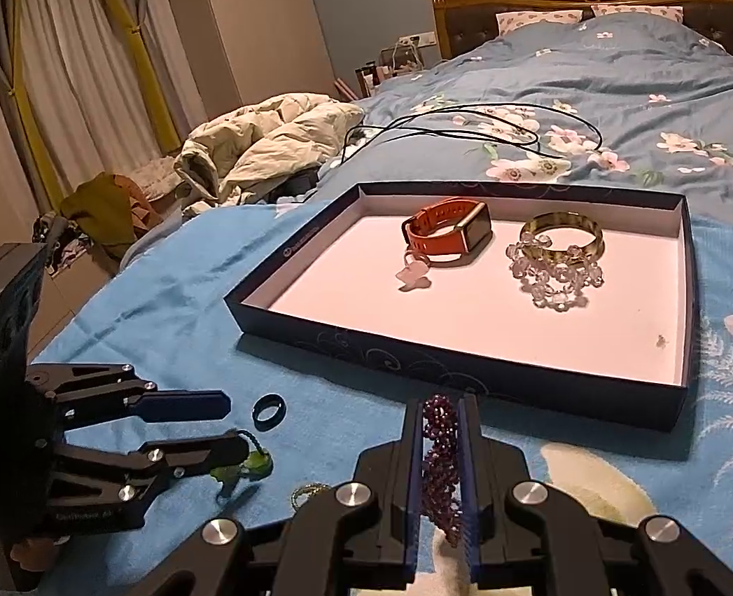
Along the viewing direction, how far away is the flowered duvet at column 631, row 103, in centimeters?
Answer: about 83.0 centimeters
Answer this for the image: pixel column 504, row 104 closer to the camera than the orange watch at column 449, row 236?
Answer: no
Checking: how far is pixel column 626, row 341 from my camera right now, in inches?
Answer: about 8.0 inches
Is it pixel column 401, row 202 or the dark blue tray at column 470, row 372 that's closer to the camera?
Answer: the dark blue tray at column 470, row 372
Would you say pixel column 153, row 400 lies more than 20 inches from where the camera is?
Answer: no
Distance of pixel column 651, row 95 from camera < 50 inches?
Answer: yes
